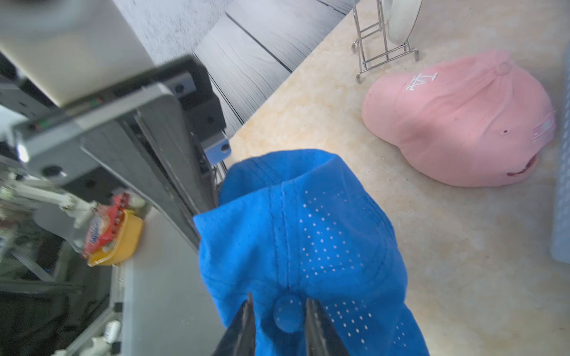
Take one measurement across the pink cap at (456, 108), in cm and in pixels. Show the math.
Physical size ≈ 16.9 cm
Endpoints: (446, 62), (474, 186)
Apparent size = √((474 − 446)² + (186 − 62)²) = 127 px
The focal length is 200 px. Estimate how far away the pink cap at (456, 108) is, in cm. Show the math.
Depth = focal length × physical size ÷ apparent size = 200 × 16.9 ÷ 127 = 26.6 cm
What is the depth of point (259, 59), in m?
0.60
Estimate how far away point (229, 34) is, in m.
0.54
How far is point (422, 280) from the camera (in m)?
0.28
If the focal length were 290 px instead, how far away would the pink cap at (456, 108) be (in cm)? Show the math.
Depth = focal length × physical size ÷ apparent size = 290 × 16.9 ÷ 127 = 38.6 cm
